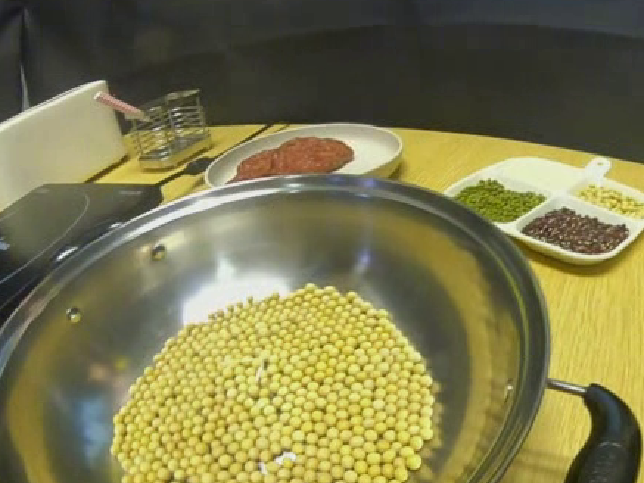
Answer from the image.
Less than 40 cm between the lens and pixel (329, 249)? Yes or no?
Yes.
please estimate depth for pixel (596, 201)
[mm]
375 mm.
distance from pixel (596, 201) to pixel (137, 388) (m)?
0.396 m.
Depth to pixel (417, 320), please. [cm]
23.7 cm.
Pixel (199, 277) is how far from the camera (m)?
0.295 m.
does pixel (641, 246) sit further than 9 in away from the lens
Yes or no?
Yes.
